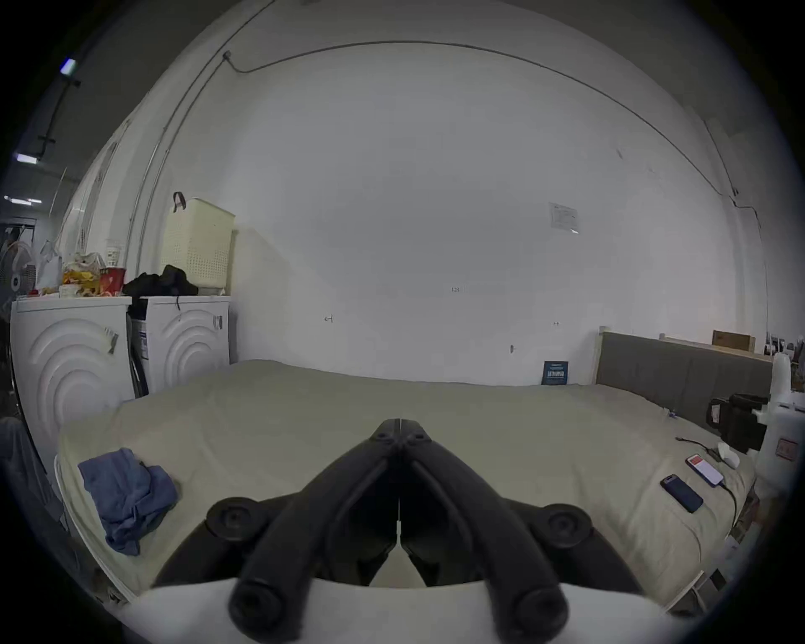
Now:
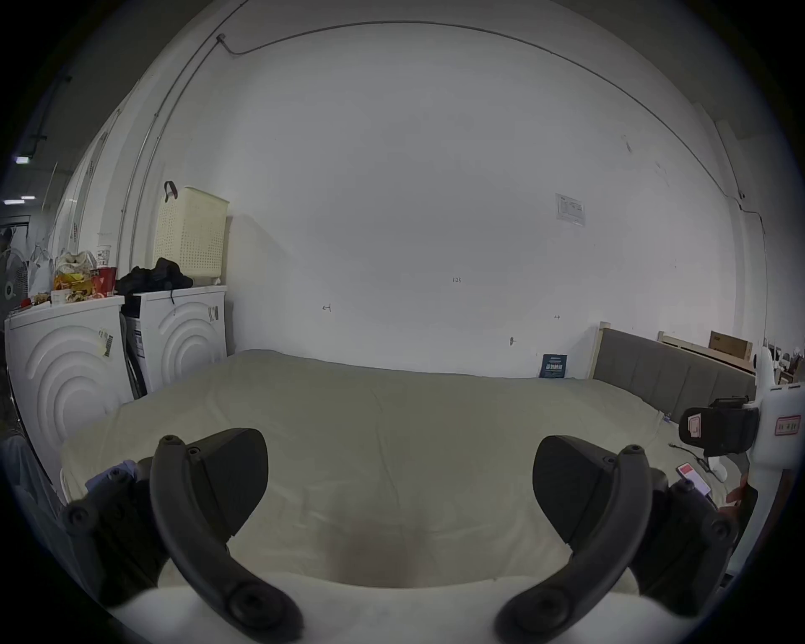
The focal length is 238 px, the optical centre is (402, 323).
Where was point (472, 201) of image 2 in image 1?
[468, 213]
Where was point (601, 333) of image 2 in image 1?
[601, 338]
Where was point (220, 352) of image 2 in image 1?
[223, 360]
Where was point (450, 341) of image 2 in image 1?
[450, 350]
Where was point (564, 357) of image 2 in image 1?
[565, 364]
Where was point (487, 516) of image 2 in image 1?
hidden
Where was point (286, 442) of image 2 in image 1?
[285, 441]
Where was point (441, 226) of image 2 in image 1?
[439, 238]
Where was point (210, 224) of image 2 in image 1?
[216, 236]
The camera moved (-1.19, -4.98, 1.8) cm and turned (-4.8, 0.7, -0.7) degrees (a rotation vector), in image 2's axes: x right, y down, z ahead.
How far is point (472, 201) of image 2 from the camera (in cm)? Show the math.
Match in image 1: (468, 213)
Lens distortion: too large to triangulate
Depth by eye ≈ 107.1 cm
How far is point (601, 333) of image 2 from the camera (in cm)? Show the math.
Match in image 1: (601, 338)
Lens distortion: too large to triangulate
Depth by eye ≈ 108.0 cm
